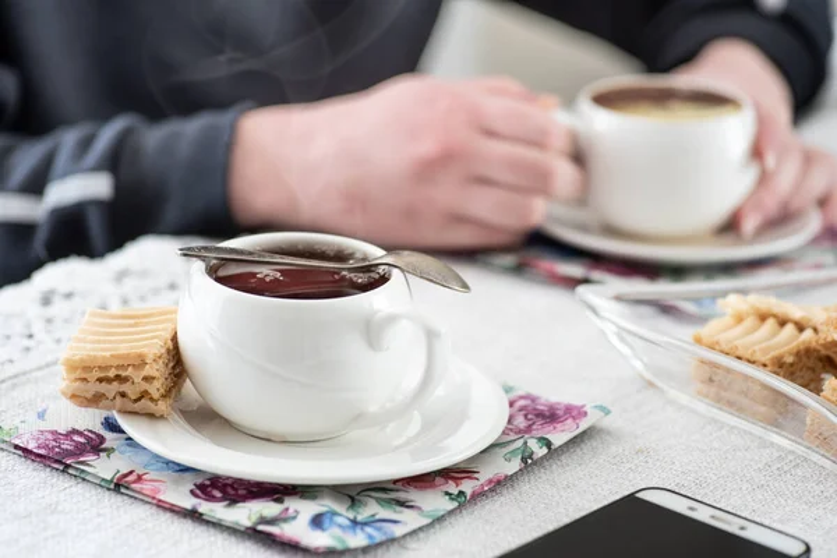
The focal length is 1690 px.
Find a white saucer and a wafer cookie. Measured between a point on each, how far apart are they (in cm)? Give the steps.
White saucer: pixel (342, 455), depth ≈ 64.2 cm
Wafer cookie: pixel (124, 362), depth ≈ 65.1 cm
Gap across the image ≈ 9.1 cm
Depth gap = 65.1 - 64.2 = 0.9 cm
Straight-line distance = √(gap across the image² + depth gap²) = √(9.1² + 0.9²) = 9.1 cm
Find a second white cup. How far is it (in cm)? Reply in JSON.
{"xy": [664, 161], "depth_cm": 91.9}
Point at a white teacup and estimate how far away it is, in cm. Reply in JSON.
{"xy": [308, 350], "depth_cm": 63.1}
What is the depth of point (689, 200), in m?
0.933
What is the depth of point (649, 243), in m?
0.953
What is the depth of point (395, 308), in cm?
64.7
